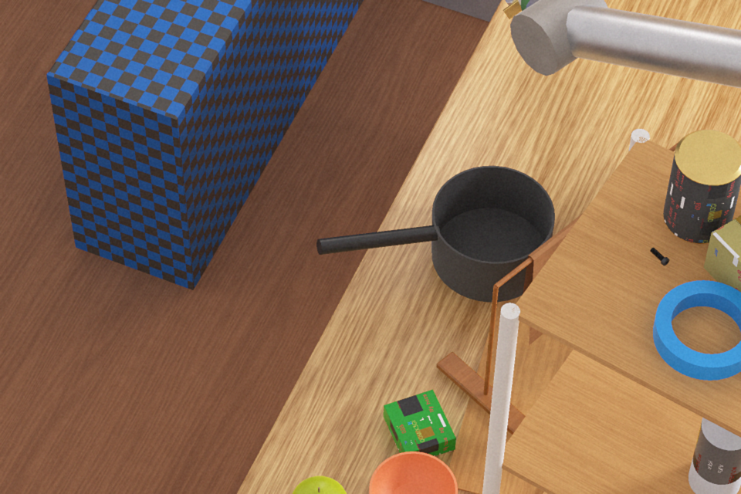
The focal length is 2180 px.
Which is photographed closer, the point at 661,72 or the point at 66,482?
the point at 661,72

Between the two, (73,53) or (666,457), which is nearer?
(666,457)

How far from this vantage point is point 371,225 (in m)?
3.958

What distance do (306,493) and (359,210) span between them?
1.261 meters

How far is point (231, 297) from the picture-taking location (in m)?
3.861

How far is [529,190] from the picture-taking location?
306.3 centimetres

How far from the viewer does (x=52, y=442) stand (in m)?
3.681

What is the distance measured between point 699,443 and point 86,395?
1559mm

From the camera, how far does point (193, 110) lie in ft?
11.629

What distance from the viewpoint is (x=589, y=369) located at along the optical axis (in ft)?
8.523

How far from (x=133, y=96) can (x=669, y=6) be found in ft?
2.831

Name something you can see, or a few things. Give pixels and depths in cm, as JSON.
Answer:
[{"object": "can", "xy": [702, 185], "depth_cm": 224.8}]

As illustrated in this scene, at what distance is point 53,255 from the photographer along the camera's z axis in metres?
3.912

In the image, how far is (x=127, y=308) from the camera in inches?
151.37

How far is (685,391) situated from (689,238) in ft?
0.616

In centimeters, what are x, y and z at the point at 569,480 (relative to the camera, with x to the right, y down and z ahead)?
(22.8, 26.8, 250.7)

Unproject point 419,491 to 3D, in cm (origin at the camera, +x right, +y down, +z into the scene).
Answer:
(6.4, 32.0, 285.4)

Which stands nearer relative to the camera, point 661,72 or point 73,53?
point 661,72
